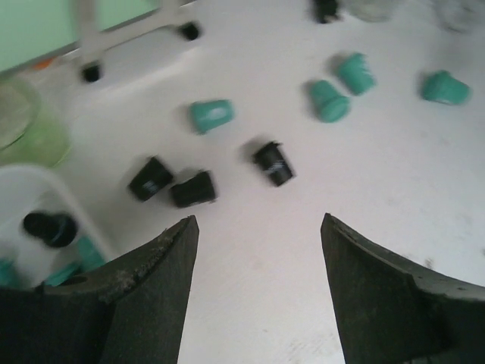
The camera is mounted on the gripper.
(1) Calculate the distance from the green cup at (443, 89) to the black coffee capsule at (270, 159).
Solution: It's about 22.9 cm.
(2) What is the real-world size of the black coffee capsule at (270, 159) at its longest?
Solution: I'd put the black coffee capsule at (270, 159) at 4.3 cm.
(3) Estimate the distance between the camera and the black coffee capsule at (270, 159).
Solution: That's 30.3 cm.
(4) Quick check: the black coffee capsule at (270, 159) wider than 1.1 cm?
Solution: yes
